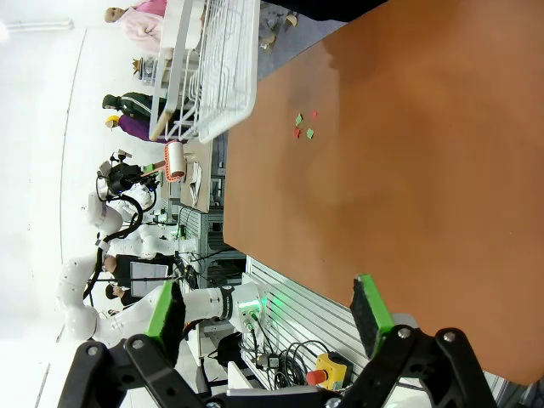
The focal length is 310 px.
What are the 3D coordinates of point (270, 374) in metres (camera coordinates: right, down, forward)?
(-0.007, 0.621, 1.050)

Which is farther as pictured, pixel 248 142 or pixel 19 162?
pixel 19 162

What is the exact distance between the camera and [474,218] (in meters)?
0.35

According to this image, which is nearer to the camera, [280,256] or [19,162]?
[280,256]

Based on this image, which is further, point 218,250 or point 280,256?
point 218,250

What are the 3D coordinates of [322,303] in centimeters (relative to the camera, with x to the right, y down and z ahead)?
(13.8, 25.7, 81.6)

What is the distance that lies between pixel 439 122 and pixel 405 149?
75mm

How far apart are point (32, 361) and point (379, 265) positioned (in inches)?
154.52

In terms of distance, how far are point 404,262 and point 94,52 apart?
13.780 ft

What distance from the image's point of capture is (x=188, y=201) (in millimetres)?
2475

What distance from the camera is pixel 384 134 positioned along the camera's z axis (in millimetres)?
504

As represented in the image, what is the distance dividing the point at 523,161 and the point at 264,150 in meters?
0.75

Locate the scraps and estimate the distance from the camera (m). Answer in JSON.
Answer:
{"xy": [309, 133], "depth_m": 0.716}

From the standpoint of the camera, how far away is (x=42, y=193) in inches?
118.04

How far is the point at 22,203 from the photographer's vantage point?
113.10 inches

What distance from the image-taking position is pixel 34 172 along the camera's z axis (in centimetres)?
292.3

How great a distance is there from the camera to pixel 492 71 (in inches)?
12.14

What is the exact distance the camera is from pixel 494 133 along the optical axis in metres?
0.32
